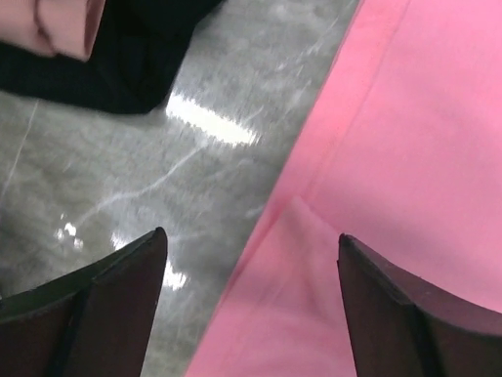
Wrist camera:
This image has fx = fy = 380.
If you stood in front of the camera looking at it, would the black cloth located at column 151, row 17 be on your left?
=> no
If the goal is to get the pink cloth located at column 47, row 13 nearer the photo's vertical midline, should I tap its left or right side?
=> left
